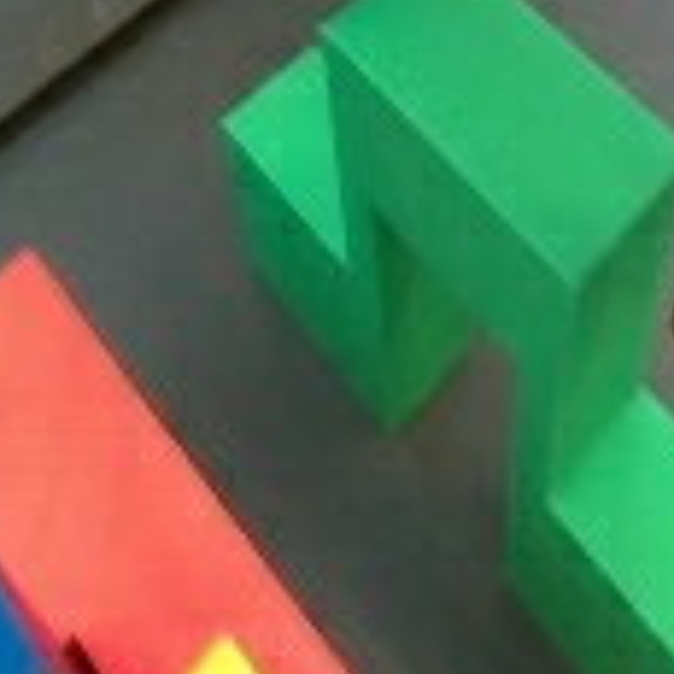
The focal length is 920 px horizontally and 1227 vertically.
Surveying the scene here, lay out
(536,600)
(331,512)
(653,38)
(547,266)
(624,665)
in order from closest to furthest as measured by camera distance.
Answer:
(547,266), (624,665), (536,600), (331,512), (653,38)

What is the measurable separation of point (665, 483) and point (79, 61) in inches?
8.76

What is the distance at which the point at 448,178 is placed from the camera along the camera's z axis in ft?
0.499

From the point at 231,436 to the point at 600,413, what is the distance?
0.106 meters

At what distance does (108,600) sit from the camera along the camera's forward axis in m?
0.172

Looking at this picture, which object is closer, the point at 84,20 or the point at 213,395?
the point at 213,395

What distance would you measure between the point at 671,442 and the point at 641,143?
5.7 cm

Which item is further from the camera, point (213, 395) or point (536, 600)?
point (213, 395)

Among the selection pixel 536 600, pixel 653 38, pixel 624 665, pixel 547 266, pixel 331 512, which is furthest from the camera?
pixel 653 38

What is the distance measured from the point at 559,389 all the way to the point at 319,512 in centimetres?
9.4

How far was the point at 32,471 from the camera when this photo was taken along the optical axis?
0.185 m

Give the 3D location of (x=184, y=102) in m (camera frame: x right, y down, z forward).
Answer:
(-0.048, -0.057, 0.302)

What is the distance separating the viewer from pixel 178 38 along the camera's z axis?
1.036 ft

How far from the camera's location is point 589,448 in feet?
0.599

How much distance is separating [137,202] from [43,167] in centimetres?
3.4

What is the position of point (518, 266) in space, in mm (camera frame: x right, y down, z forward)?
(30, -9, 147)

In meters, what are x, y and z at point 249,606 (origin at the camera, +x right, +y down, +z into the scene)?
(-0.015, 0.036, 0.169)

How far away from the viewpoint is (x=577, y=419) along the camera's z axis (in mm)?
168

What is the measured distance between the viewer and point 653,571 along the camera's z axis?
17.2 cm

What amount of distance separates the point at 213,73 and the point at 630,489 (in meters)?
0.183

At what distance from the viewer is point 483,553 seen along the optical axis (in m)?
0.225

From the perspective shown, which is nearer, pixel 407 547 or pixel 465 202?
pixel 465 202

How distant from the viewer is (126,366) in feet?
0.856
